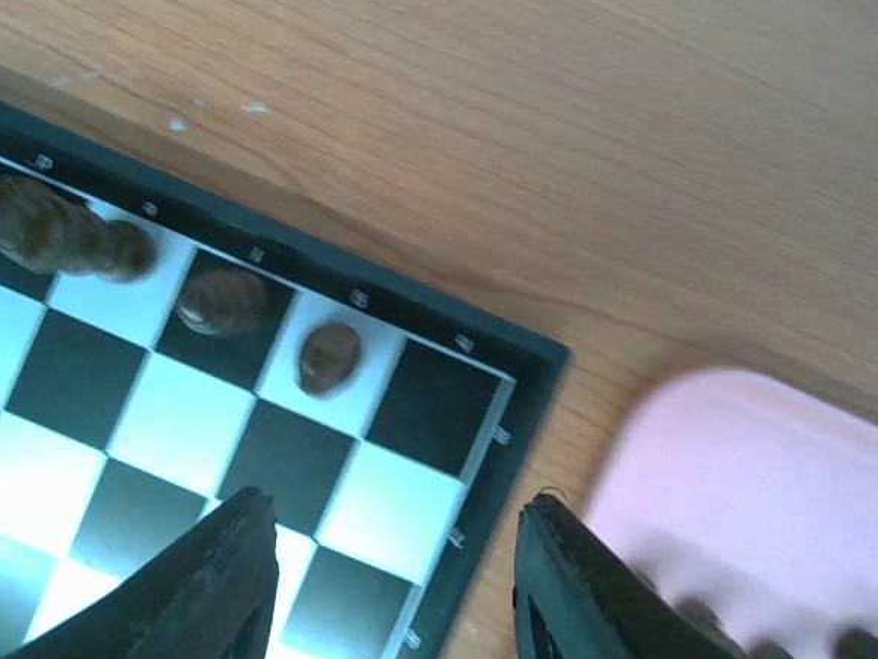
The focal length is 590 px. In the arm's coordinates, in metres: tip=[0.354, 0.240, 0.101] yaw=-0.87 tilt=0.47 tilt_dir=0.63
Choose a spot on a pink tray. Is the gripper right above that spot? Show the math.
Pink tray: at (735, 493)
Going straight down, the gripper lands at: (394, 441)
Error right in the picture: about 0.107 m
Error up in the picture: about -0.019 m
Picture right, in the arm's axes = (cos(yaw), sin(yaw)) = (cos(-0.87), sin(-0.87)) = (0.645, -0.764)
Picture up, in the arm's axes = (-sin(yaw), cos(yaw)) = (0.764, 0.645)
Move = error right * picture right + error up * picture up = 0.107 * (0.645, -0.764) + (-0.019) * (0.764, 0.645) = (0.054, -0.094) m
Target = tip + move = (0.354, 0.240) + (0.054, -0.094) = (0.408, 0.146) m
Length of the move = sqrt(0.054^2 + (-0.094)^2) = 0.108 m
Lined up (within 0.02 m)? 0.108 >= 0.02, so no
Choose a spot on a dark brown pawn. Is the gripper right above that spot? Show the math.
Dark brown pawn: at (222, 302)
Going straight down, the gripper lands at: (394, 441)
Error right in the picture: about -0.038 m
Error up in the picture: about 0.037 m
Picture right, in the arm's axes = (cos(yaw), sin(yaw)) = (cos(-0.87), sin(-0.87)) = (0.645, -0.764)
Picture up, in the arm's axes = (-sin(yaw), cos(yaw)) = (0.764, 0.645)
Move = error right * picture right + error up * picture up = -0.038 * (0.645, -0.764) + 0.037 * (0.764, 0.645) = (0.004, 0.053) m
Target = tip + move = (0.354, 0.240) + (0.004, 0.053) = (0.358, 0.293) m
Length of the move = sqrt(0.004^2 + 0.053^2) = 0.053 m
Lined up (within 0.02 m)? 0.053 >= 0.02, so no
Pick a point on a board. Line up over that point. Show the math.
Board: at (85, 426)
Going straight down, the gripper lands at: (394, 441)
Error right in the picture: about -0.086 m
Error up in the picture: about 0.004 m
Picture right, in the arm's axes = (cos(yaw), sin(yaw)) = (cos(-0.87), sin(-0.87)) = (0.645, -0.764)
Picture up, in the arm's axes = (-sin(yaw), cos(yaw)) = (0.764, 0.645)
Move = error right * picture right + error up * picture up = -0.086 * (0.645, -0.764) + 0.004 * (0.764, 0.645) = (-0.052, 0.068) m
Target = tip + move = (0.354, 0.240) + (-0.052, 0.068) = (0.302, 0.308) m
Length of the move = sqrt((-0.052)^2 + 0.068^2) = 0.086 m
Lined up before moving (within 0.02 m)? 0.086 >= 0.02, so no
